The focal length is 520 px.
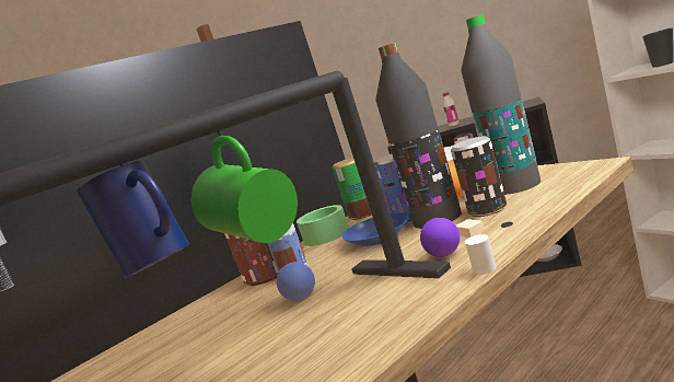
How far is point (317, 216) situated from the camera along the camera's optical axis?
1076 millimetres

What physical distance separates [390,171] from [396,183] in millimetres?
25

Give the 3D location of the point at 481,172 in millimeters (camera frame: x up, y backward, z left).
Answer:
(30, -828, -233)

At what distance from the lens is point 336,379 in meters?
0.52

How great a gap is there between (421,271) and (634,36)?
1.54 meters

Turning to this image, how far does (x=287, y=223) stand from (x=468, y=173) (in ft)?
1.28

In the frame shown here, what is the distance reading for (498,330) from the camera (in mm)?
2009

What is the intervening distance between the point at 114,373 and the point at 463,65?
2.420 ft

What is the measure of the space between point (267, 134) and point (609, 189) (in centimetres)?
80.7

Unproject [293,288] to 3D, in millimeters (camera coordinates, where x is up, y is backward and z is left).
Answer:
(-138, -728, 61)

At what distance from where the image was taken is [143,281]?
1.12 m

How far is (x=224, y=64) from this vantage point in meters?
1.27

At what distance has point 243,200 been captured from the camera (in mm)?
517

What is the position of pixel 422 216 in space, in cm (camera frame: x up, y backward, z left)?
(-4.3, -88.4, -14.7)

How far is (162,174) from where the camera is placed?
45.51 inches

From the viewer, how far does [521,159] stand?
902 millimetres

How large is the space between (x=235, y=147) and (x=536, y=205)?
51.5cm

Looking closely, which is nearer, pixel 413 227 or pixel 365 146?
pixel 365 146

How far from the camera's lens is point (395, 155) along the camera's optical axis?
880 mm
